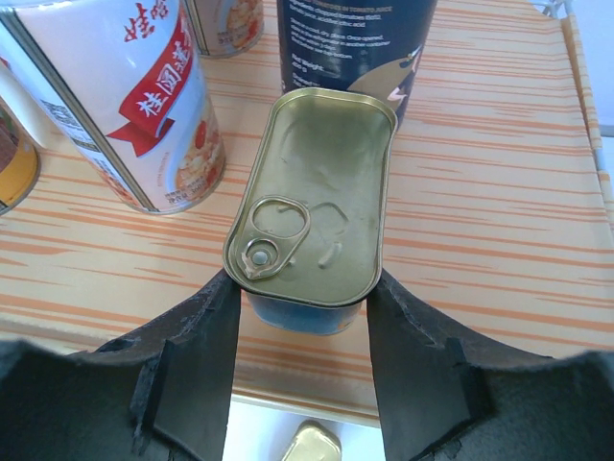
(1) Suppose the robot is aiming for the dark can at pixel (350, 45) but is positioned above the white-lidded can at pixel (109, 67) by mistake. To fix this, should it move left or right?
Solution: right
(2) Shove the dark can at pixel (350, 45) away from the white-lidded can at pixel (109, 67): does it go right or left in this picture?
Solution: right
